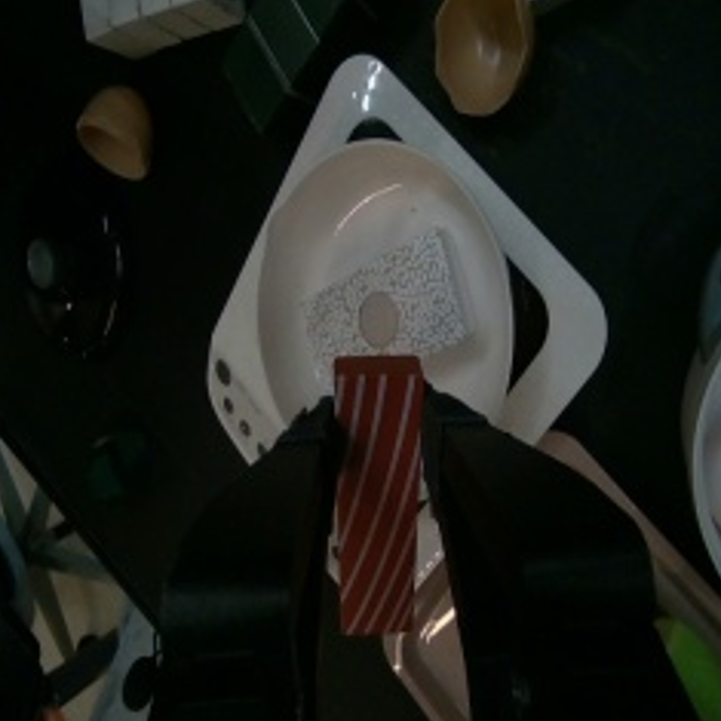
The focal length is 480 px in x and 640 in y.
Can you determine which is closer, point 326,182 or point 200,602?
point 200,602

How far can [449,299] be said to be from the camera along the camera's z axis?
0.19m

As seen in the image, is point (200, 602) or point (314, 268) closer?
point (200, 602)

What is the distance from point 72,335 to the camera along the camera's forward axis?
350 mm

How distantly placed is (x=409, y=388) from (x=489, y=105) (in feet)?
0.42

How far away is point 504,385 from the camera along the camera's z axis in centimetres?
18.5

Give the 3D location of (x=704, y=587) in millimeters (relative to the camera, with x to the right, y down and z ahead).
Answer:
(151, 75, 212)

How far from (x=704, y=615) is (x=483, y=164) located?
0.18 m

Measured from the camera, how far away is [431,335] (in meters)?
0.20

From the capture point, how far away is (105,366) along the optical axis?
14.18 inches

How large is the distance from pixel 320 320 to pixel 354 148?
5.7cm

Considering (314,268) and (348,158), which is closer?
(348,158)

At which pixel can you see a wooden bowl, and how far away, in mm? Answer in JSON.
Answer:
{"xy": [483, 35], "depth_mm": 212}

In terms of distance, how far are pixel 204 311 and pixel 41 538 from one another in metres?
1.49

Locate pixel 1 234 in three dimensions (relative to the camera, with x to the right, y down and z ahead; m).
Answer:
(-0.299, -0.079, 0.394)

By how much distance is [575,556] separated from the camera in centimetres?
7.3

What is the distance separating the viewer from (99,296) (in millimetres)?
332

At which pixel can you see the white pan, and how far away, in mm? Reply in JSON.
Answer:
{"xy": [452, 197], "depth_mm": 191}

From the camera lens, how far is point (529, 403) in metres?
0.20
